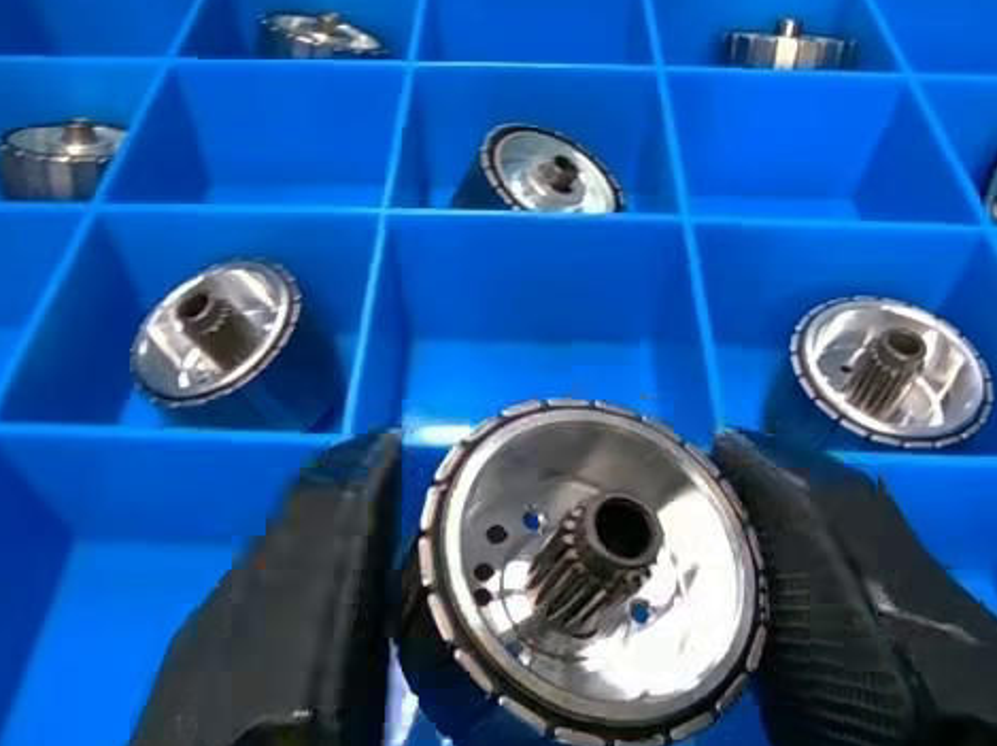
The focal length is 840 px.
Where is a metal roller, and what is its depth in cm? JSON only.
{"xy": [581, 619], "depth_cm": 7.5}
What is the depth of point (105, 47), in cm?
22.1
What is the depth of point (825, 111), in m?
0.180
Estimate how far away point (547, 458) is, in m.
0.085
